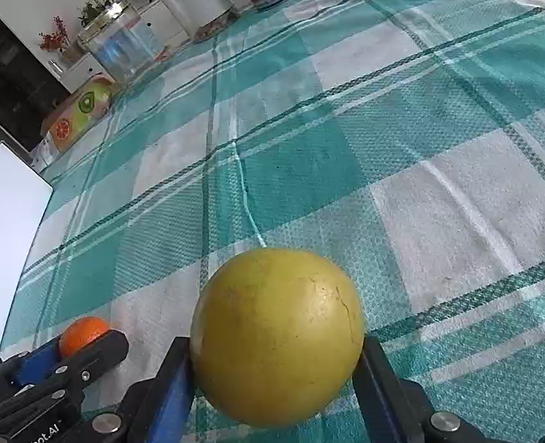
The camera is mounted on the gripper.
Pixel (335,295) appears at a camera distance of 9.9 cm.
Pixel (256,101) appears at a camera distance of 31.0 cm.
Pixel (540,243) appears at a camera distance of 12.7 cm.
Pixel (544,379) appears at a camera distance of 9.9 cm.
Pixel (283,304) appears at a camera distance of 9.6 cm.
